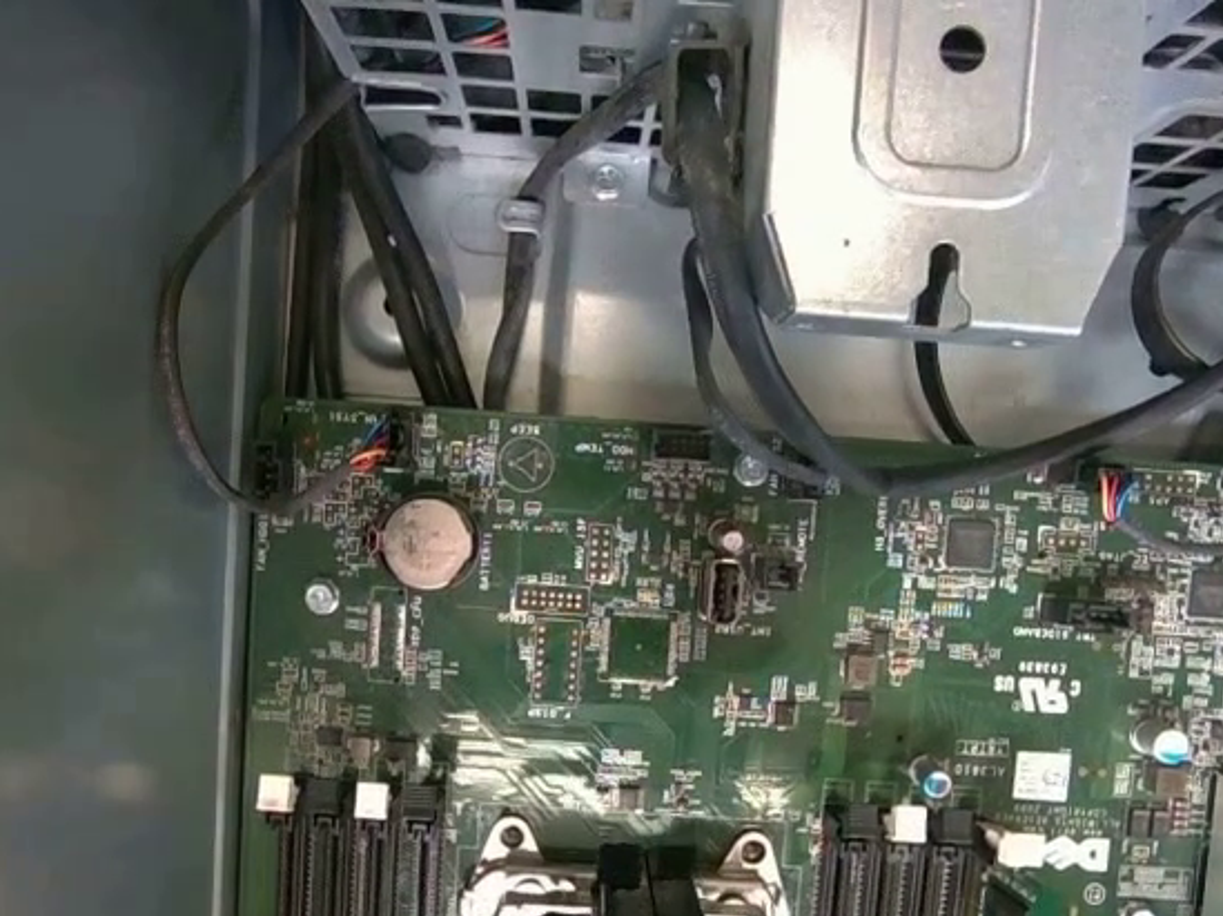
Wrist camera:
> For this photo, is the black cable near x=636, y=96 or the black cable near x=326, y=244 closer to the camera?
black cable near x=636, y=96
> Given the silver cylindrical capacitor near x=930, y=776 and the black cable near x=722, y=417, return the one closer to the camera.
black cable
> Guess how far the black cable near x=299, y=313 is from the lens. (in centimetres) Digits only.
20.8
